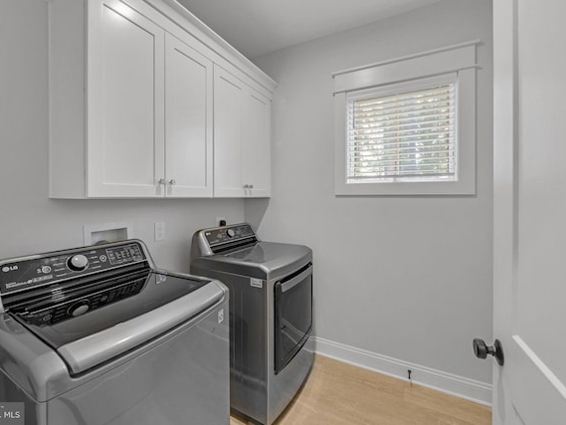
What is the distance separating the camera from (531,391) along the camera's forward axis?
0.64 m

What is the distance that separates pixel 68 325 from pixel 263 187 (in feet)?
5.65

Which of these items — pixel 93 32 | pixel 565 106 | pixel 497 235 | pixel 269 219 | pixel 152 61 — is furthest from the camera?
pixel 269 219

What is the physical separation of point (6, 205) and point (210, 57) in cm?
132

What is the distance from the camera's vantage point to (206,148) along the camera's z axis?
69.5 inches

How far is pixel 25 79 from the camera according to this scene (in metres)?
1.18

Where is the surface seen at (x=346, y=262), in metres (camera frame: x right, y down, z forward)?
(0.50, 0.40, 2.28)

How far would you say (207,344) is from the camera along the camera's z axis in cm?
112

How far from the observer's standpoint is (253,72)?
219cm

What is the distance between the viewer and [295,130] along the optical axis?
2.43 meters

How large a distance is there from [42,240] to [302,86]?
2.07 metres

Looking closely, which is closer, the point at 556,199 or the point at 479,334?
the point at 556,199

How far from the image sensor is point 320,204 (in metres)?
2.36

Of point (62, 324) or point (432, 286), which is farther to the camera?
point (432, 286)

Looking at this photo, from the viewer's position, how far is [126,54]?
1260mm

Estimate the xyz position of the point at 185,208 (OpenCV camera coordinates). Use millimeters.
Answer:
(-691, -28, 1981)

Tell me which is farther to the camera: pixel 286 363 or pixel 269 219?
pixel 269 219

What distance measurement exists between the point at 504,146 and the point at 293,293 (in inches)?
53.4

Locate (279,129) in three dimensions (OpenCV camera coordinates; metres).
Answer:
(-0.04, -0.73, 2.50)

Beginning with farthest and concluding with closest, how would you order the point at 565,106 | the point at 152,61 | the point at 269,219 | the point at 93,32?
the point at 269,219 → the point at 152,61 → the point at 93,32 → the point at 565,106

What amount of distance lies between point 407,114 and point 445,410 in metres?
1.94

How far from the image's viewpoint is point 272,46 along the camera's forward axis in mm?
2420

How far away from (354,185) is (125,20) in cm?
171
